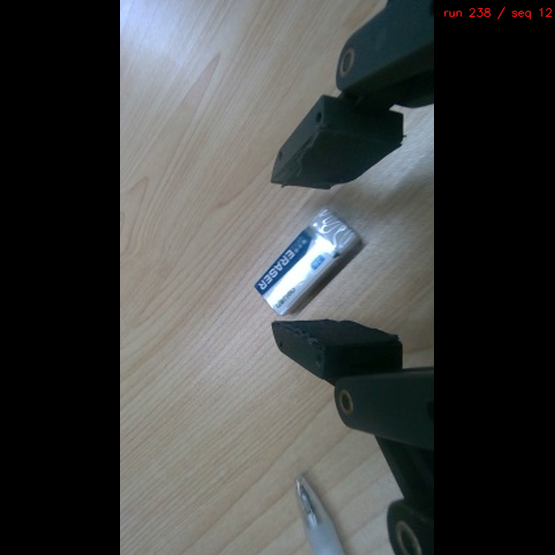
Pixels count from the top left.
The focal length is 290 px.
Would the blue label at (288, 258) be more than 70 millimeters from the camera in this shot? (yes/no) yes
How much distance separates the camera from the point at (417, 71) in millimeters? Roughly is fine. 52
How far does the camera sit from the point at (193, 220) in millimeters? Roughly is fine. 144
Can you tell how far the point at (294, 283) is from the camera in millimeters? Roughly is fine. 111
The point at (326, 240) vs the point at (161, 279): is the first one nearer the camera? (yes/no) yes
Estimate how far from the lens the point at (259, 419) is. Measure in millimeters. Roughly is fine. 129
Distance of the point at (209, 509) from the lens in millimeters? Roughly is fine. 139
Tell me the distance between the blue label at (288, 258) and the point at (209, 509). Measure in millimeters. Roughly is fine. 130
